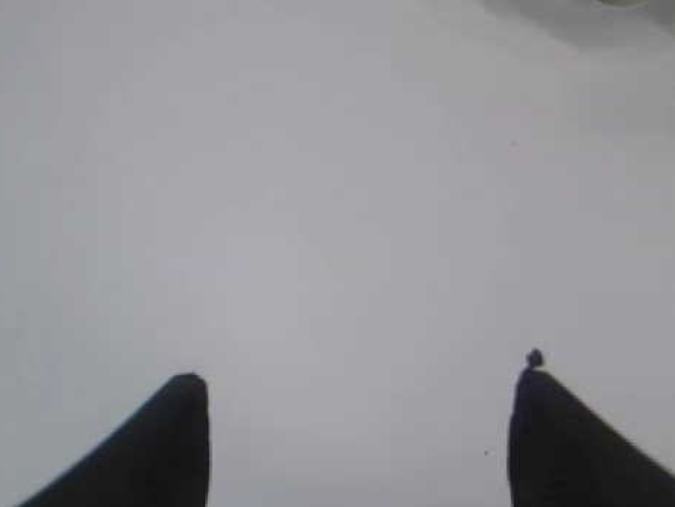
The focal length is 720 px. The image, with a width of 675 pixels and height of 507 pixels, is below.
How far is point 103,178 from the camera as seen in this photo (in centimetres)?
44.7

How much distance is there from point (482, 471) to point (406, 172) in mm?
179

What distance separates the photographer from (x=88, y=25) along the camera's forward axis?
1.564ft

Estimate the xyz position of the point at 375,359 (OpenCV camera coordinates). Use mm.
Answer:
(22, 61, 413)

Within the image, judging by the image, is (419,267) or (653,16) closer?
(419,267)

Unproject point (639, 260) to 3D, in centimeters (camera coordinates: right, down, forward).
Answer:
(17.7, 0.4, 42.5)

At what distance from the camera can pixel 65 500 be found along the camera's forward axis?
82mm

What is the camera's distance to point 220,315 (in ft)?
1.385

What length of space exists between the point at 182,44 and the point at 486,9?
7.93 inches

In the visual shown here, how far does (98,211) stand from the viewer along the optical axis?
0.442 metres

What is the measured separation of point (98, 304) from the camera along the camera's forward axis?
16.76 inches

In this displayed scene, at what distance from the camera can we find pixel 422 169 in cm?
44.4

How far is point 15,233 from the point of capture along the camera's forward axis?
0.439 meters

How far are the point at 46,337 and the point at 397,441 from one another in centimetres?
20.9

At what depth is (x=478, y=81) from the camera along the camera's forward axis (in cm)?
45.8

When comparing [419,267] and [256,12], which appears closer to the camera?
[419,267]

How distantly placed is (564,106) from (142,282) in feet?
0.923

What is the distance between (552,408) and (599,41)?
0.417 metres

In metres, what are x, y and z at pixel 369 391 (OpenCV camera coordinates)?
(0.018, 0.078, 0.408)

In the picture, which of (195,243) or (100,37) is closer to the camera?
(195,243)

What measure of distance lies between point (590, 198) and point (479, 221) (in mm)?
69
